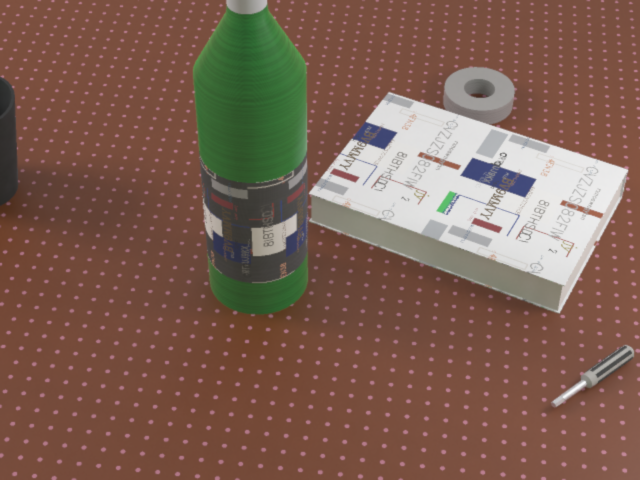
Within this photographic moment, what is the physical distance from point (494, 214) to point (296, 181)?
0.22 m

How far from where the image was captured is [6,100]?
122.7 centimetres

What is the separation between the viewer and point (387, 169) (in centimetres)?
123.6

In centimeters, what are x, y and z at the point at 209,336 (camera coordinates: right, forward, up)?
(-9.5, 113.6, -8.3)

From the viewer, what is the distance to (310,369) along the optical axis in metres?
1.11

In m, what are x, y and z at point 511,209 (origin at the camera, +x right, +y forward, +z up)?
(0.174, 1.198, 0.028)

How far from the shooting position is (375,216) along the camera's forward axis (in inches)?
46.89

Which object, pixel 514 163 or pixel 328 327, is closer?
pixel 328 327

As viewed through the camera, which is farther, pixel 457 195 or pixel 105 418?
pixel 457 195

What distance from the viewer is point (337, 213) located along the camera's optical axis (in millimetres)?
1214

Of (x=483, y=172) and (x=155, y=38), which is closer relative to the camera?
(x=483, y=172)

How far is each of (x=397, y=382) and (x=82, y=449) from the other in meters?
0.26

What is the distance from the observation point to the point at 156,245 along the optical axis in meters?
1.22

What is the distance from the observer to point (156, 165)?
1294mm

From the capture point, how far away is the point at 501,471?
103.7 cm

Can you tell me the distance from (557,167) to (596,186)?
0.04 meters

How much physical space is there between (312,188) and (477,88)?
0.23 m
